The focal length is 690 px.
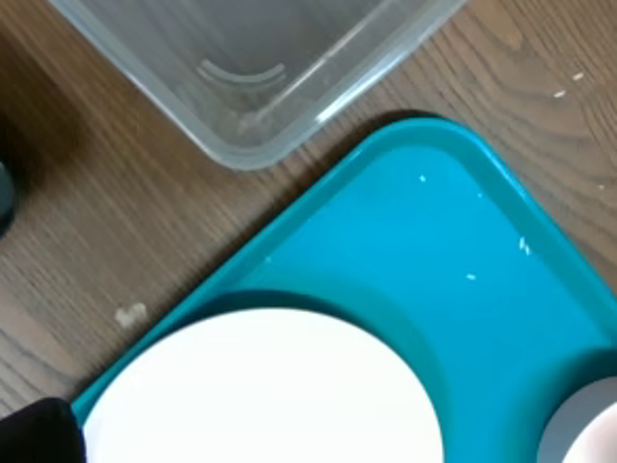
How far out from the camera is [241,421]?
36.9cm

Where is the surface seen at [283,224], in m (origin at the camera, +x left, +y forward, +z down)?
(0.011, 0.345, -0.004)

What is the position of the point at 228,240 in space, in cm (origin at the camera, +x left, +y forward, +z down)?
(3.9, 35.8, 0.4)

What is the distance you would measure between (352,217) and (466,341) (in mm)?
97

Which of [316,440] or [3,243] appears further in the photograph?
[316,440]

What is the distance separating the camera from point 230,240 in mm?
358

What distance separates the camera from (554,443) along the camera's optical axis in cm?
36.7

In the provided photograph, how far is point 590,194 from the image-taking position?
0.37m

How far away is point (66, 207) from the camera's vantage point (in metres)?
0.35

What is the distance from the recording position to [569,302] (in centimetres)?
37.9

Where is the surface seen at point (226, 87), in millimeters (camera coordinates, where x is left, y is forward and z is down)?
(39, 341, -71)

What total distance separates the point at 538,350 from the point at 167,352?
0.20 metres

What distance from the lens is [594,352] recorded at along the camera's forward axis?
0.39 meters

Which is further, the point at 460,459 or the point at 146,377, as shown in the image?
the point at 460,459

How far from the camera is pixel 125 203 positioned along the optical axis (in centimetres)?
35.1

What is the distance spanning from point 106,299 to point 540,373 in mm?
239

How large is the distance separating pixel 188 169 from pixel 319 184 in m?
0.07

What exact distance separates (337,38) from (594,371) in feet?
0.80

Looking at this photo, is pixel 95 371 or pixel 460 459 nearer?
pixel 95 371

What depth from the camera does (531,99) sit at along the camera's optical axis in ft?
1.18

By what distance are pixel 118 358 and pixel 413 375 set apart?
0.15m
